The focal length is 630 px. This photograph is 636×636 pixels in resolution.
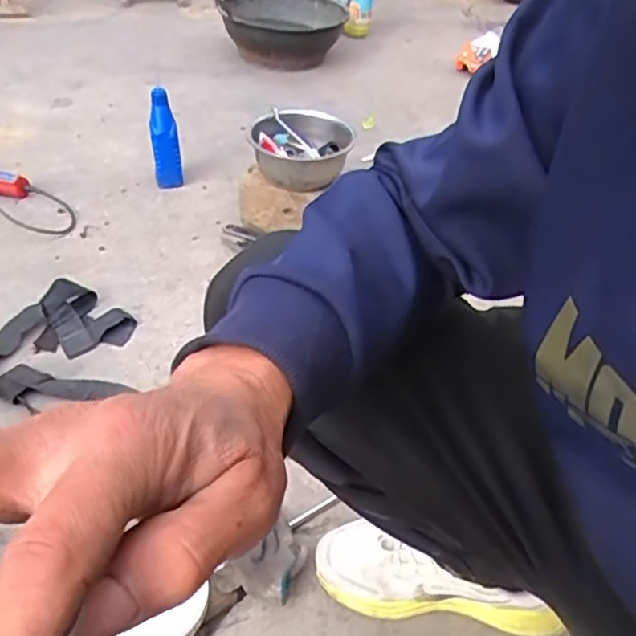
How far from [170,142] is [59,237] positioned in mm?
282

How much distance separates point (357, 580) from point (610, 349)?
1.519 feet

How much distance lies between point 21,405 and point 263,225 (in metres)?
0.511

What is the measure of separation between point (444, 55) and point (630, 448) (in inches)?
74.55

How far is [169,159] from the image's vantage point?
4.045 ft

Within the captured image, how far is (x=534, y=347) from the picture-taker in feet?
1.095

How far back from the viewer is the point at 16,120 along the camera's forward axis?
1406 millimetres

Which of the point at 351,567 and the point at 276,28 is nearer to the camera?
the point at 351,567

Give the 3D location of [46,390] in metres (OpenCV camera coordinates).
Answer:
(-0.367, 0.098, 0.849)

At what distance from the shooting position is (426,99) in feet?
5.463

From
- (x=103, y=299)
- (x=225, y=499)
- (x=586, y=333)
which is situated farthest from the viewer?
(x=103, y=299)

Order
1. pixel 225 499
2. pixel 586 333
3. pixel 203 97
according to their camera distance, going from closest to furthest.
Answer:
pixel 225 499 < pixel 586 333 < pixel 203 97

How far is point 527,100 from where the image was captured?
0.987 feet

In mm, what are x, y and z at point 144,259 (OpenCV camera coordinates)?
(-297, -100, 1078)

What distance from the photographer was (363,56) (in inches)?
75.40

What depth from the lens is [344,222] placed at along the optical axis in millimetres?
351

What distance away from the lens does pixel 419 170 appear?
0.371 meters

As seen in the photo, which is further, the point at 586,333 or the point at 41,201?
the point at 41,201

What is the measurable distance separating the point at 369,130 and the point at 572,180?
1.325 m

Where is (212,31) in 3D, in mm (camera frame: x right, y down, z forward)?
(-336, -912, 1999)

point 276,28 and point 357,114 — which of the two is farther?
point 276,28

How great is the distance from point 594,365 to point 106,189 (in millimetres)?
1137

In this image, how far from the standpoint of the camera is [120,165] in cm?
134.7
